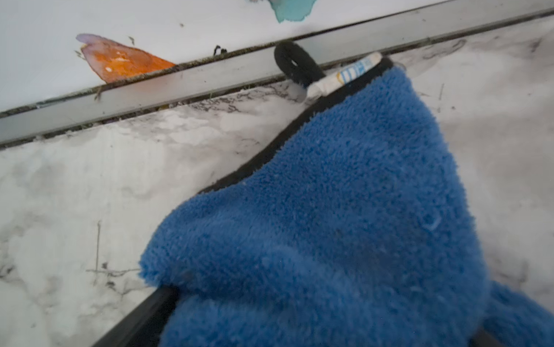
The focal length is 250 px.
Along the camera's viewing axis, pixel (543, 204) is 92 mm out.
The camera is separated from pixel (82, 310) by 135 mm.
From where the picture was taken, pixel (189, 0) is about 130 mm away.
Depth-wise, of pixel (99, 312) and pixel (451, 48), the nearer is pixel (451, 48).
The estimated depth of pixel (105, 22) from the camera is 140 mm.
Judging by eye, pixel (530, 256) is 90 mm from the camera.
distance from pixel (99, 312) to pixel (451, 48) is roughly 213 mm
